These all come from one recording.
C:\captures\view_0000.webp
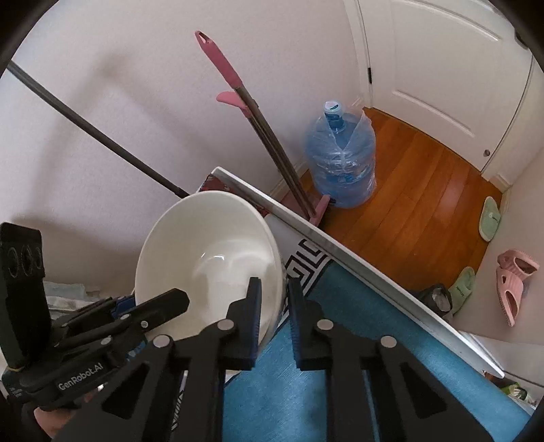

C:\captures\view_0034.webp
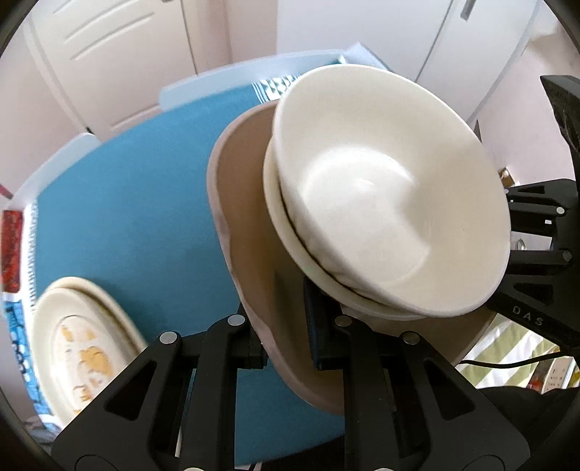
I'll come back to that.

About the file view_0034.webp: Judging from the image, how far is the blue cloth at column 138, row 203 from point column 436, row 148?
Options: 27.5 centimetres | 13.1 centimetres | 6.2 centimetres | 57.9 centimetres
27.5 centimetres
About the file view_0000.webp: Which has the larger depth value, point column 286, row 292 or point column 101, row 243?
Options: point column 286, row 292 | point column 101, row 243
point column 101, row 243
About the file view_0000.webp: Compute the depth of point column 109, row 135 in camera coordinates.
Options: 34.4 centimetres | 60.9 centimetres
34.4 centimetres
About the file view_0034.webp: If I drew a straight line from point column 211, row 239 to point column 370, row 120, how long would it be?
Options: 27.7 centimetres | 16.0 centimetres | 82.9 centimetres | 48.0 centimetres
16.0 centimetres
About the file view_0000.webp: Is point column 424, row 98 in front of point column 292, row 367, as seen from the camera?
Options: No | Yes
No
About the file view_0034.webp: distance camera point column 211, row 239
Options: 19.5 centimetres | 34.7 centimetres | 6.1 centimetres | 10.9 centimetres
19.5 centimetres
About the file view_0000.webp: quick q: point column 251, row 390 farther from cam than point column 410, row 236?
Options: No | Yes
No
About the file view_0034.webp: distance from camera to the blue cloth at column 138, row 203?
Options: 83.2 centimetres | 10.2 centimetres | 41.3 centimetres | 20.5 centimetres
20.5 centimetres
